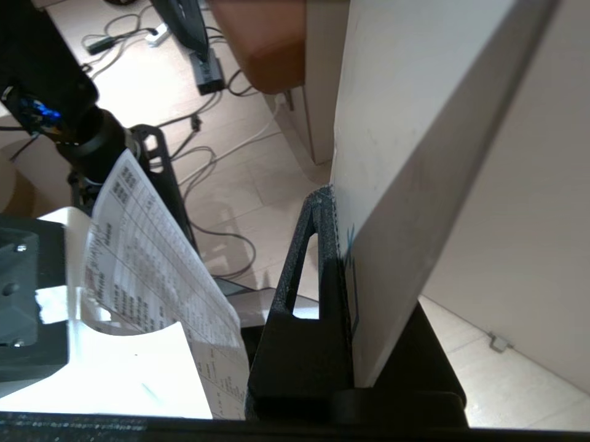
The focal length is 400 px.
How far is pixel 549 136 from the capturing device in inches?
17.75

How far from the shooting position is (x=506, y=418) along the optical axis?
2.754 ft

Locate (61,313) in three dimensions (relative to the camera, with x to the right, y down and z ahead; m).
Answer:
(-0.111, 0.044, 0.189)

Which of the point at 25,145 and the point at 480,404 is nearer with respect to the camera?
the point at 480,404

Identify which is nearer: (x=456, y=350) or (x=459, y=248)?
(x=459, y=248)

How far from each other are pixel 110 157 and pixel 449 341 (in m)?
0.824

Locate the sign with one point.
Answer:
(394, 153)

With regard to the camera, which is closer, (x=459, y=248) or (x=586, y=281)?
(x=586, y=281)

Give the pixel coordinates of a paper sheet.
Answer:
(147, 263)

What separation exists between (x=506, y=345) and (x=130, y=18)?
207.0 cm

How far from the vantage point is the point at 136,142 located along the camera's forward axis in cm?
54.0

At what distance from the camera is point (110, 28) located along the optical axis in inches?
75.13

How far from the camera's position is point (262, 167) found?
1.313 meters

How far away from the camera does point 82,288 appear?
0.207 metres

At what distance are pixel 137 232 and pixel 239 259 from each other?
0.863 m

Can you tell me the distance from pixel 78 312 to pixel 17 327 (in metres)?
0.026

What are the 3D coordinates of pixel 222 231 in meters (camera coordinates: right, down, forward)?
(-0.219, 0.030, 1.200)

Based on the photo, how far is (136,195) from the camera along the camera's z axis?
0.293 metres

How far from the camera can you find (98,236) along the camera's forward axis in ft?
0.782
